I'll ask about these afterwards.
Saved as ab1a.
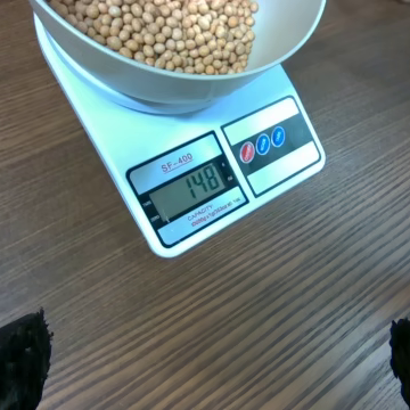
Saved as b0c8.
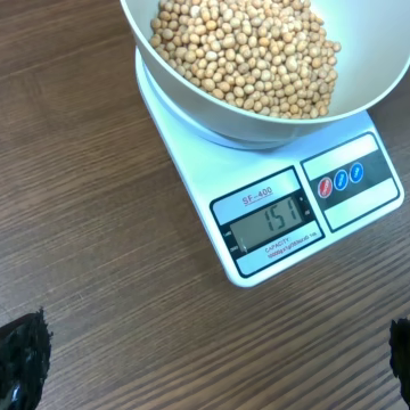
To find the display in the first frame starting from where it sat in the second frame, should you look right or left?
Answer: Left.
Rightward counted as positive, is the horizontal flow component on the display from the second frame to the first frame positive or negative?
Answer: Negative.
